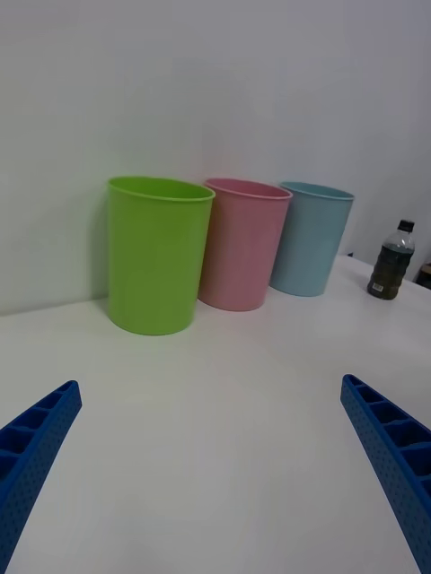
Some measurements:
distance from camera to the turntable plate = Can't see any turntable plate.
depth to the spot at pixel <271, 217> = 0.574 m.
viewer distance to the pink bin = 0.581 m.
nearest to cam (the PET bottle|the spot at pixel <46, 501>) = The spot at pixel <46, 501>.
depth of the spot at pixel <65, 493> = 0.306 m.
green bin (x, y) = <157, 254>
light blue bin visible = Yes.
